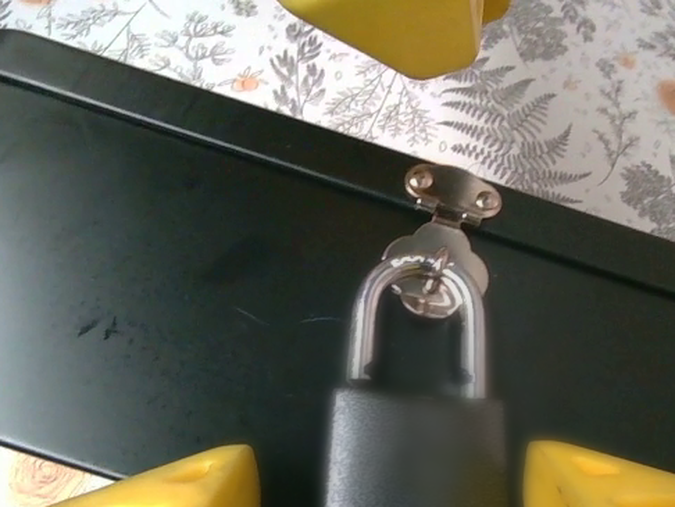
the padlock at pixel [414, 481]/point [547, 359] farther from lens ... Point [547, 359].
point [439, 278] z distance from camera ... 11.5 cm.
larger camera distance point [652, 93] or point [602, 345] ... Point [652, 93].
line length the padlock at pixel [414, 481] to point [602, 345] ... 5.9 cm.
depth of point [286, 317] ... 11.7 cm.
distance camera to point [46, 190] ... 12.7 cm.
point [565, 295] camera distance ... 12.2 cm.
